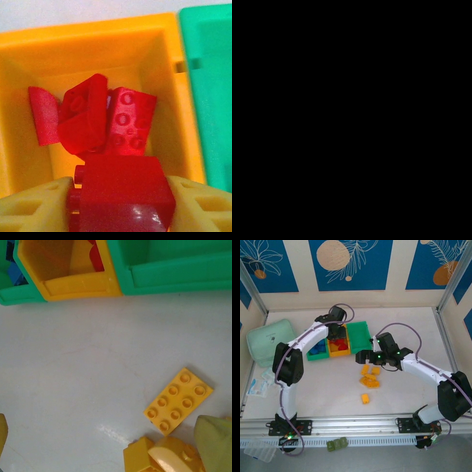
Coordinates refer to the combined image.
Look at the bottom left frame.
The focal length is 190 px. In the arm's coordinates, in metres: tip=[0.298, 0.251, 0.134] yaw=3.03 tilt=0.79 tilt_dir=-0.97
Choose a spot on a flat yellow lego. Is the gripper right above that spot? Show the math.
Flat yellow lego: at (178, 401)
Spot straight below the gripper: (162, 400)
Error right in the picture ~ 0.014 m
Error up in the picture ~ 0.000 m
Picture right, in the arm's axes = (cos(yaw), sin(yaw)) = (cos(3.03), sin(3.03)) = (-0.994, 0.111)
Picture up, in the arm's axes = (-sin(yaw), cos(yaw)) = (-0.111, -0.994)
Move = error right * picture right + error up * picture up = 0.014 * (-0.994, 0.111) + 0.000 * (-0.111, -0.994) = (-0.014, 0.002) m
New position = tip + move = (0.298, 0.251) + (-0.014, 0.002) = (0.284, 0.253) m
Distance to move = sqrt((-0.014)**2 + 0.002**2) = 0.014 m
Lined up (within 0.02 m)? 0.014 < 0.02, so yes
